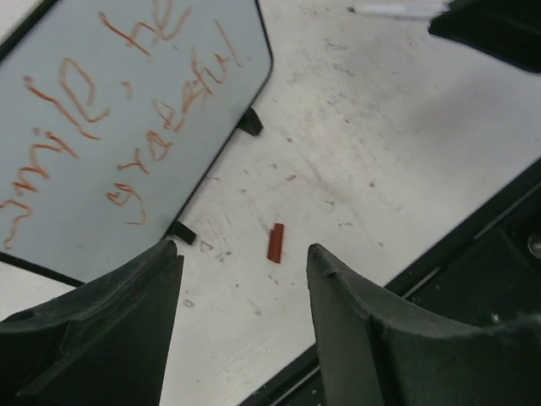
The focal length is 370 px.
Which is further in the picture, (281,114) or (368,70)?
(368,70)

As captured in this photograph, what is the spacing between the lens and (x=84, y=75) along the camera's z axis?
220 millimetres

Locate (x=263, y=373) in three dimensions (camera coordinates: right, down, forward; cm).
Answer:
(-0.7, 17.0, 36.2)

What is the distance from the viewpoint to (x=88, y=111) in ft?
0.759

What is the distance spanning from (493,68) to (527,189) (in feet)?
0.554

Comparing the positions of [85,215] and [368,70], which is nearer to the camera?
[85,215]

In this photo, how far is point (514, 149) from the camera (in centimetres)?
48.1

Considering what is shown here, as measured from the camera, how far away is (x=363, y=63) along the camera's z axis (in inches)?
18.35

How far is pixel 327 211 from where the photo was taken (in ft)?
1.355

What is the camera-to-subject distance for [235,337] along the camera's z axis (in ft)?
1.195

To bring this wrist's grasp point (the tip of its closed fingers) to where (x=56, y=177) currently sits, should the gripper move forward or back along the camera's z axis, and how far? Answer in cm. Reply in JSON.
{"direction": "forward", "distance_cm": 8.0}

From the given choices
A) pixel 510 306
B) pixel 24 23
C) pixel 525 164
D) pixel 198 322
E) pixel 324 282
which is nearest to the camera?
pixel 324 282

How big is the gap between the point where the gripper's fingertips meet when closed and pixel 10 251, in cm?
16.8

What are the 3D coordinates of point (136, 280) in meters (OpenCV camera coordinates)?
(-0.036, 0.021, 0.097)

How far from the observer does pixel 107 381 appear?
76 mm

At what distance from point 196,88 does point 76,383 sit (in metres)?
0.283

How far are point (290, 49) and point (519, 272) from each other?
382 mm

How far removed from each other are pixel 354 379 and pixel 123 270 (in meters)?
0.069

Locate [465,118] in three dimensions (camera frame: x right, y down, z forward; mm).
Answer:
(248, -107, 477)

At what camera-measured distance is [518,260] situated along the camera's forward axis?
0.444m

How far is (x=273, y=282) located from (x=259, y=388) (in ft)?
0.342

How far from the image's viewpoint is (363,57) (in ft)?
1.536

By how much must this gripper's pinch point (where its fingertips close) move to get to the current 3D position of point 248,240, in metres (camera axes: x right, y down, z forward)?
(-0.012, 0.021, 0.239)

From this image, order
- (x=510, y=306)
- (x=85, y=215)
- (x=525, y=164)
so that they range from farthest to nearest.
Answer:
(x=525, y=164) > (x=510, y=306) > (x=85, y=215)

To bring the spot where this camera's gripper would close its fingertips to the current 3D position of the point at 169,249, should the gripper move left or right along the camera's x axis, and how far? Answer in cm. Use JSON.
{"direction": "left", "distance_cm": 2.4}

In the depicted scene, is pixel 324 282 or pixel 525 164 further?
pixel 525 164

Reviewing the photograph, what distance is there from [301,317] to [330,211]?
0.119m
